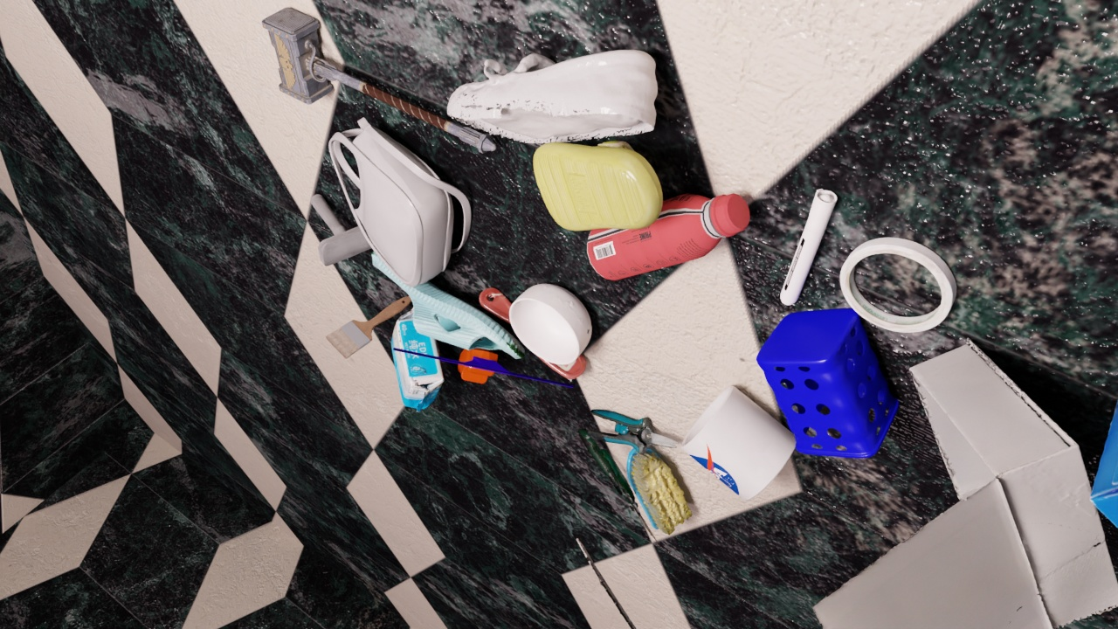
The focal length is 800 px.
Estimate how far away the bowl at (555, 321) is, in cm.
98.4
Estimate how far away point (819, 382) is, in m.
0.713
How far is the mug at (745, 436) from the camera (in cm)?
90.4
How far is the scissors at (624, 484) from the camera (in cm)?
114.4
